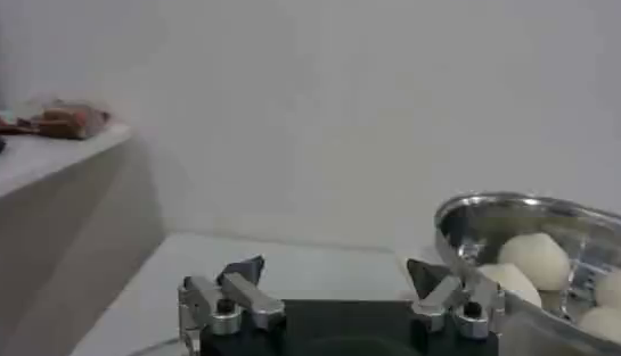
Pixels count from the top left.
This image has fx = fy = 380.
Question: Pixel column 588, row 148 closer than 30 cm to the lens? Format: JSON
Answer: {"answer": false}

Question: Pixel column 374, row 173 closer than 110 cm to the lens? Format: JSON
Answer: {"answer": true}

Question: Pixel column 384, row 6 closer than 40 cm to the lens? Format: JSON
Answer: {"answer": false}

